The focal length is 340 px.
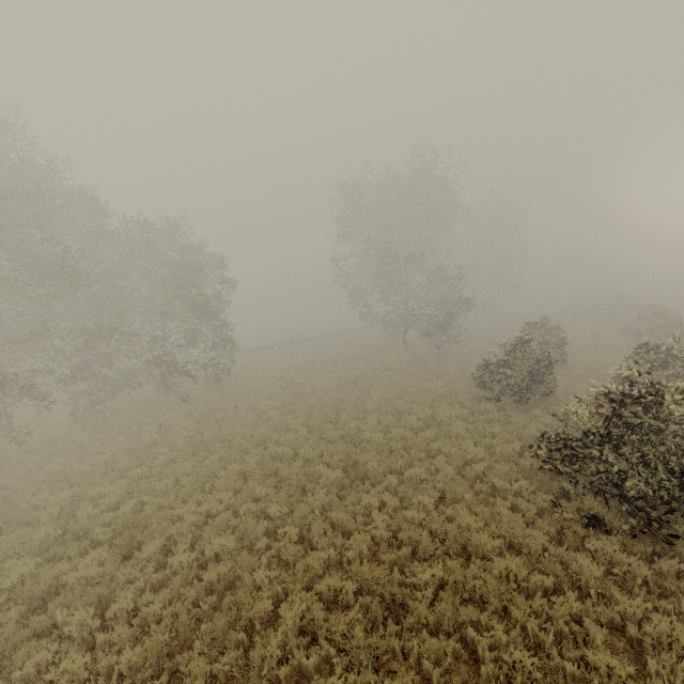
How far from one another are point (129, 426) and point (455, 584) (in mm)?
18015

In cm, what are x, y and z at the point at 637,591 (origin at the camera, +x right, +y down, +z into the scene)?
(542, 457, 627)

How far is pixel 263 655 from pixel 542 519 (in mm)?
6820

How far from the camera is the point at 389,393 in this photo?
20656 millimetres

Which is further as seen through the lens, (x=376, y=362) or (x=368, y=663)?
(x=376, y=362)

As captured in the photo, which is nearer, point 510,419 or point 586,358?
point 510,419

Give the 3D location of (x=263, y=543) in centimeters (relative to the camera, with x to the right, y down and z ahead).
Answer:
(-196, 502, 852)

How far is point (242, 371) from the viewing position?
29.6 meters

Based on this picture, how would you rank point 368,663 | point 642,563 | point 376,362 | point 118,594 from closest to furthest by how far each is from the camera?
1. point 368,663
2. point 642,563
3. point 118,594
4. point 376,362

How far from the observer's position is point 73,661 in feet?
19.6

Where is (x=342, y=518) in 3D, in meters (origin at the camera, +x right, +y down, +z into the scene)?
(0.01, 4.64, 8.98)

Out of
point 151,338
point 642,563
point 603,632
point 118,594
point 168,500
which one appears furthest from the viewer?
point 151,338

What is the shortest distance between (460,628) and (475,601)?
0.71m

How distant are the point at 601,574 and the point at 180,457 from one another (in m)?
13.5

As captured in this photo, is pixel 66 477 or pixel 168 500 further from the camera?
pixel 66 477

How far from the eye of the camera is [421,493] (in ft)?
33.3

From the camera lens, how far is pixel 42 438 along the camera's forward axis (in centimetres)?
1750

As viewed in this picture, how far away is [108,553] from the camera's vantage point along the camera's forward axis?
28.5 ft

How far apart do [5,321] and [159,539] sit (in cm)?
1586

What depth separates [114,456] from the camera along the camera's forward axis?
14.5m

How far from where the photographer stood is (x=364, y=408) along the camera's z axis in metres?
18.1

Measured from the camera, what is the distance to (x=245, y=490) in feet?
34.6
